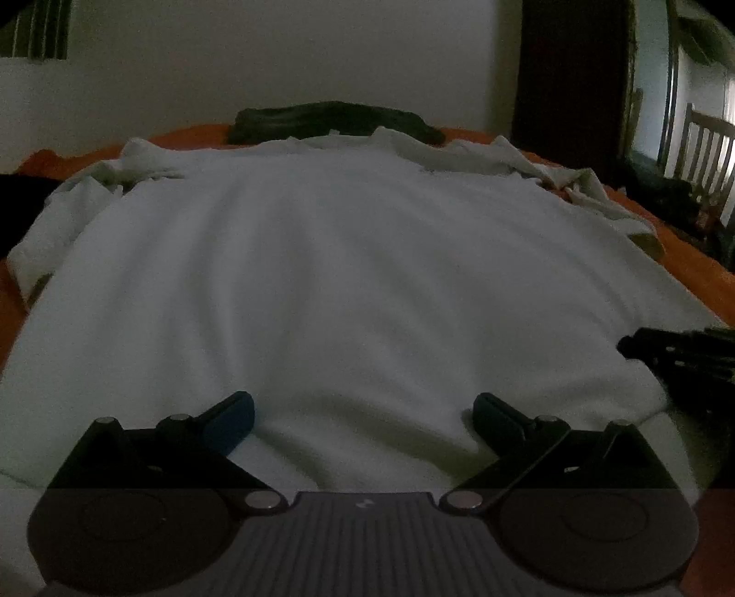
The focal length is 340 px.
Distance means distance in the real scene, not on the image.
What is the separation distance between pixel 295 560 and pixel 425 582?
0.069 feet

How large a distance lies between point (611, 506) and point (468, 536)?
30 mm

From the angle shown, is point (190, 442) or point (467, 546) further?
point (190, 442)

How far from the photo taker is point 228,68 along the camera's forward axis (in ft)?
2.720

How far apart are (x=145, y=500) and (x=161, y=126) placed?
1208 mm

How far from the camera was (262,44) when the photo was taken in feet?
2.707

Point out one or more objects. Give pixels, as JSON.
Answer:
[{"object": "wooden chair", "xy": [698, 138]}, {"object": "white long-sleeved sweatshirt", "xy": [349, 257]}]

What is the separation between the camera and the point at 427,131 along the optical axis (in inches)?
28.75

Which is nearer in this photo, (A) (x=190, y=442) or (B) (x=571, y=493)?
(B) (x=571, y=493)

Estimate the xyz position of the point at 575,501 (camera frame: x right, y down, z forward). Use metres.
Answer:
(0.041, 0.036, 0.051)

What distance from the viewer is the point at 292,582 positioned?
0.040 meters

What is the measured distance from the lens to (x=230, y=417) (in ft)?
0.348

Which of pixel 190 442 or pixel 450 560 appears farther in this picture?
pixel 190 442

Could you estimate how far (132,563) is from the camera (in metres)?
0.034

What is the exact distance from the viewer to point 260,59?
2.803 feet

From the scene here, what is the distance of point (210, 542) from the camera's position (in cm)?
4.5

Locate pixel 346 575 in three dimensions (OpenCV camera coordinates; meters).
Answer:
(-0.003, 0.040, 0.042)

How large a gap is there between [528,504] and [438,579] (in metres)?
0.024
